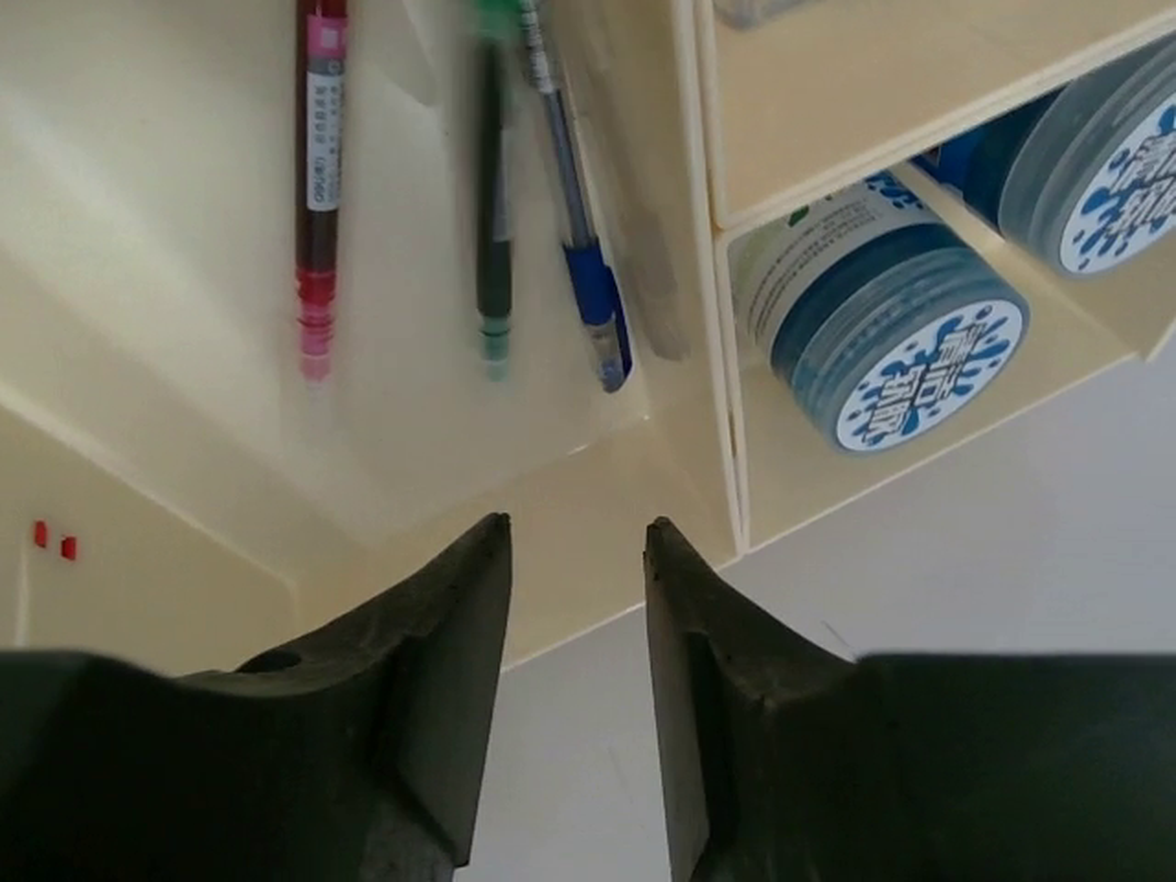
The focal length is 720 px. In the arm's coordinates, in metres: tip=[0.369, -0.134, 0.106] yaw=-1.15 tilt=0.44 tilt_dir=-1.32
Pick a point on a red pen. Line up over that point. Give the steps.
Red pen: pixel (320, 225)
Where the gripper would land: (449, 272)
Error right in the picture ~ -0.027 m
Error up in the picture ~ 0.030 m
Picture right, in the arm's axes = (cos(yaw), sin(yaw)) = (cos(-1.15), sin(-1.15)) = (0.408, -0.913)
Picture up, in the arm's axes = (-sin(yaw), cos(yaw)) = (0.913, 0.408)
Move = error right * picture right + error up * picture up = -0.027 * (0.408, -0.913) + 0.030 * (0.913, 0.408) = (0.016, 0.037) m
New position = tip + move = (0.369, -0.134) + (0.016, 0.037) = (0.385, -0.097) m
Length of the move = sqrt(0.016**2 + 0.037**2) = 0.040 m
Lined up before the move (within 0.02 m)? 0.040 >= 0.02, so no
